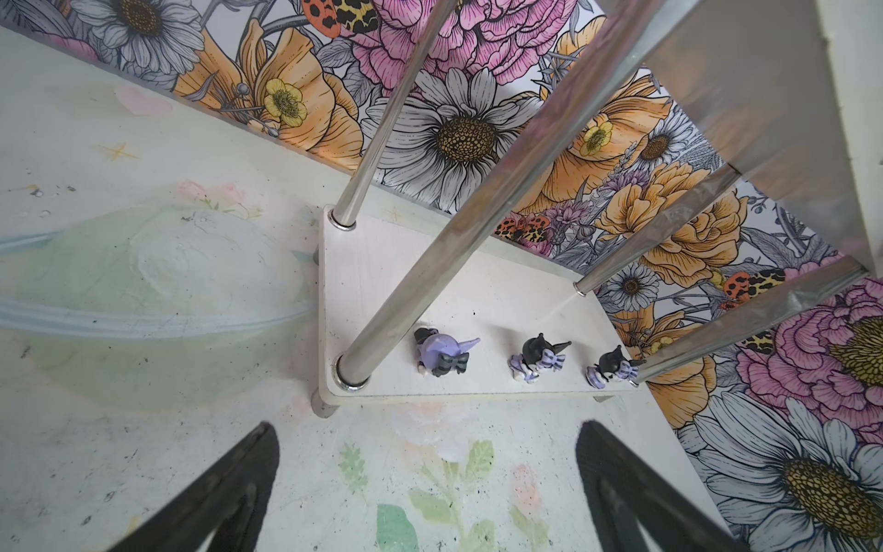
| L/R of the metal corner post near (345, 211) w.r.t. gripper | left |
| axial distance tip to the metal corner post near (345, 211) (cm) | 24.8 |
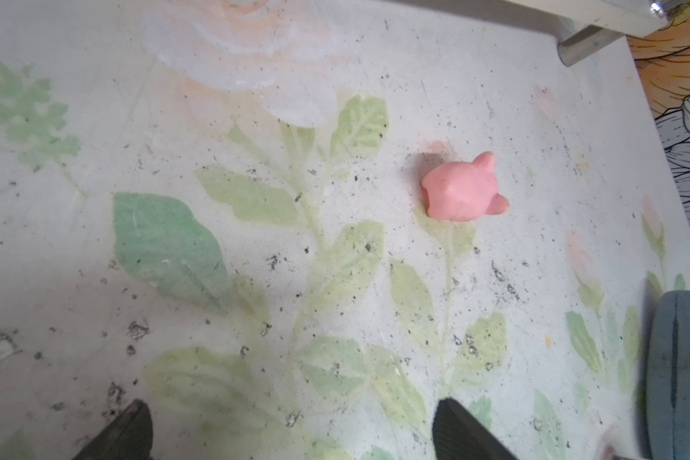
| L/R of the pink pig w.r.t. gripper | right |
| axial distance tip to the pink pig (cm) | 10.0 |
